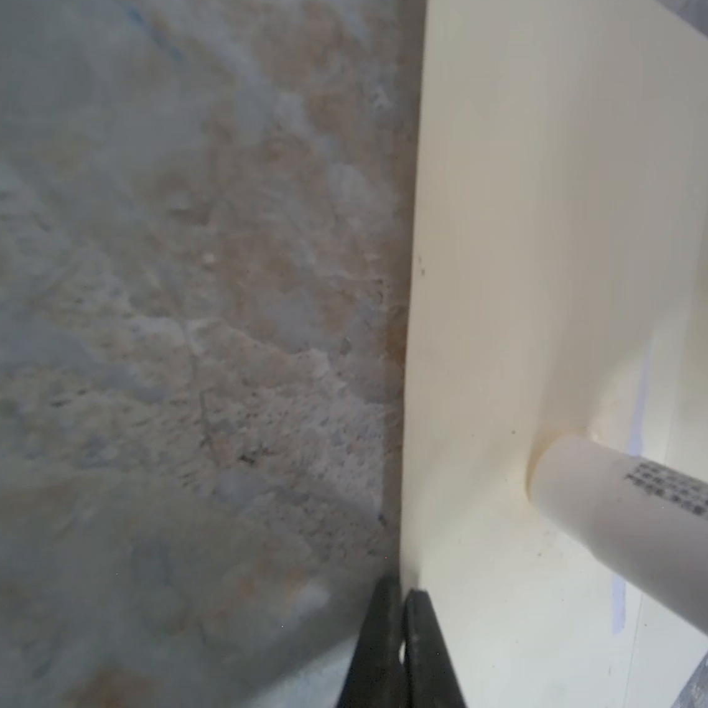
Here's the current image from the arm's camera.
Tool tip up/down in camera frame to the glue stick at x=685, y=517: Up.
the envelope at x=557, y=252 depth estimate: 10 cm.
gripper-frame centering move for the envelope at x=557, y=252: Right: 4 cm, up: 6 cm.
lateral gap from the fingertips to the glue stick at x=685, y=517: Right: 6 cm.
